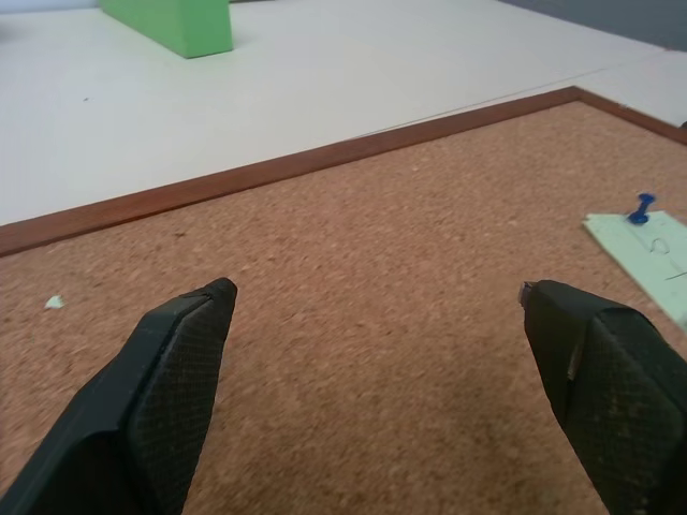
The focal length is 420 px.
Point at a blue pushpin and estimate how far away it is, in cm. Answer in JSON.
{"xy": [641, 207], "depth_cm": 18.8}
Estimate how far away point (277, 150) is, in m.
0.242
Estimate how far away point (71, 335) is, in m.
0.132
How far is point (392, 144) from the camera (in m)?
0.235
